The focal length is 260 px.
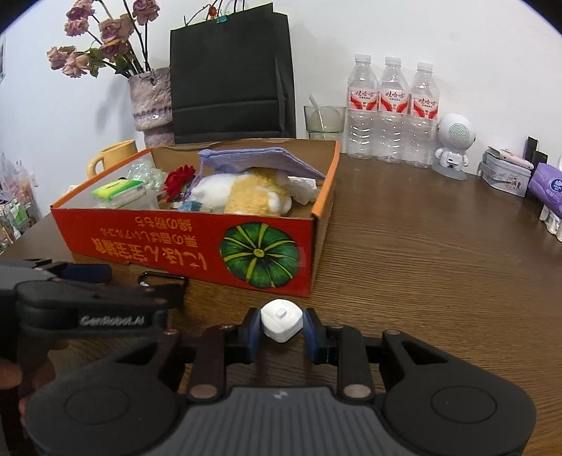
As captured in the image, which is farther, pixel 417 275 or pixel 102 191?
pixel 102 191

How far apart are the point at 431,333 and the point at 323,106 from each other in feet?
1.679

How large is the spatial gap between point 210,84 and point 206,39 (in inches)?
4.12

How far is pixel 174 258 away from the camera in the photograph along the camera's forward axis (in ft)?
0.686

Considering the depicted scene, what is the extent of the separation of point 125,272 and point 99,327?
6.21 inches

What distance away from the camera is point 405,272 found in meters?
0.220

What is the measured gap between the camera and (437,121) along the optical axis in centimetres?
40.8

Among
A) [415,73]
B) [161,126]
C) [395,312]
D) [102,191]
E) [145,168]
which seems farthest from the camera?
[161,126]

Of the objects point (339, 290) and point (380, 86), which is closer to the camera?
point (339, 290)

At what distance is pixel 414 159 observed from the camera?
479 millimetres

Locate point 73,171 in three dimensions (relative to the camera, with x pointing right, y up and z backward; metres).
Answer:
(-0.936, 0.366, -0.852)

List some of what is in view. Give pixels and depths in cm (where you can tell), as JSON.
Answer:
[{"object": "plain white wall", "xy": [386, 31]}, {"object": "black paper bag", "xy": [231, 77], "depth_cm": 41.3}, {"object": "mottled purple ceramic vase", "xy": [151, 102], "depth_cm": 47.2}]

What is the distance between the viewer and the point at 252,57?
1.240ft

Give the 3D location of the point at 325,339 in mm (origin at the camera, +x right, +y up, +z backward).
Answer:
(17, -34, -100)

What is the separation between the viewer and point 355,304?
19.3 cm

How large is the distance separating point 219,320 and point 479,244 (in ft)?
0.977

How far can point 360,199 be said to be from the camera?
1.124 feet

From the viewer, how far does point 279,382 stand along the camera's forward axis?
0.145 m
